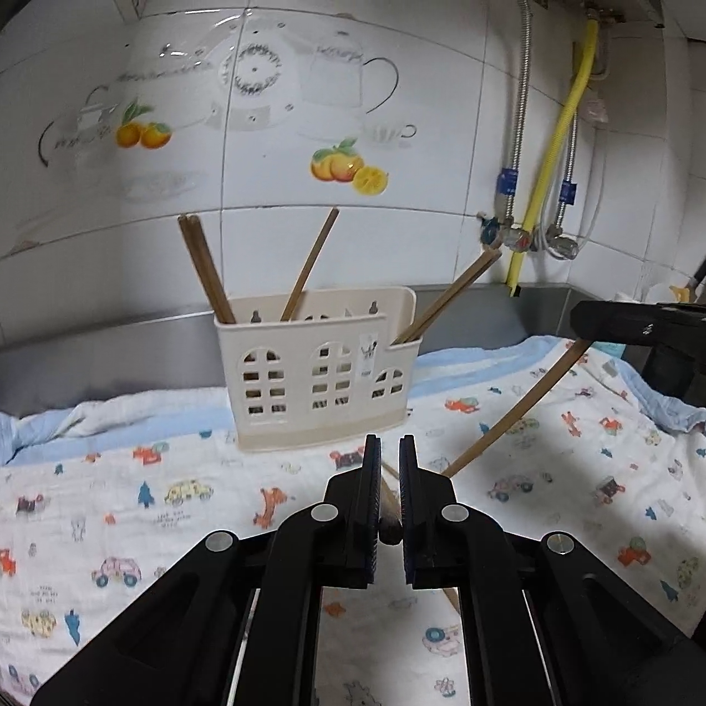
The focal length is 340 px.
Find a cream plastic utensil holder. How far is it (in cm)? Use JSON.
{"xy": [324, 376], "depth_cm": 30.4}
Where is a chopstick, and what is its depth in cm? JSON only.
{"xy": [191, 229], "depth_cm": 17.7}
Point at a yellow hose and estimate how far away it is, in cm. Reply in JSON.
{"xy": [558, 141], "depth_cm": 39.5}
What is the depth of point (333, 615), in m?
0.190
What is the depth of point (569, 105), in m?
0.351
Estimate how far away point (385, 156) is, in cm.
36.8
